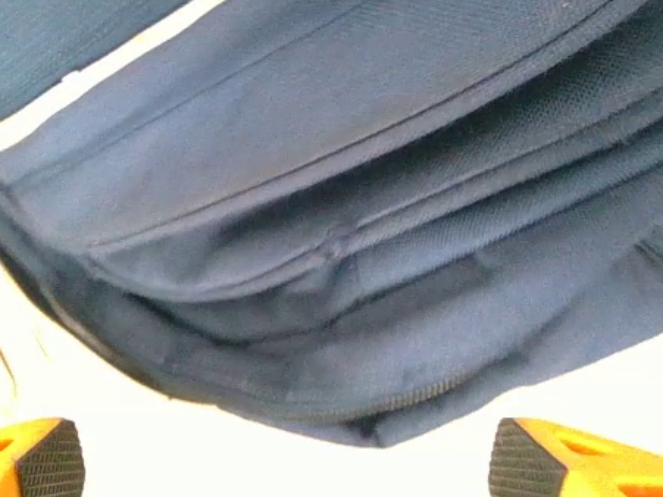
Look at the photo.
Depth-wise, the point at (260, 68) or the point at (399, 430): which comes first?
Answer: the point at (260, 68)
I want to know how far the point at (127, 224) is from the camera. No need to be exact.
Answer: 0.18m
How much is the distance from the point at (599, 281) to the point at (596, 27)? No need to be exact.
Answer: 0.06m
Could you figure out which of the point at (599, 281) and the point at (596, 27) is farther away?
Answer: the point at (599, 281)
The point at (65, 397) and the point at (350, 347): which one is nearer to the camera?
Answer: the point at (350, 347)
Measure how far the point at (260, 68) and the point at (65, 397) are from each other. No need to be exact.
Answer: 0.29m
